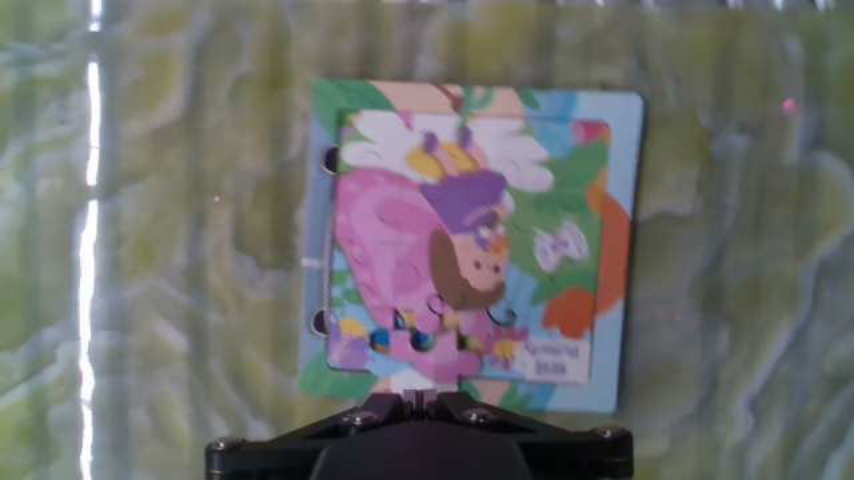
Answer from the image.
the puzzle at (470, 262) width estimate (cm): 14.3
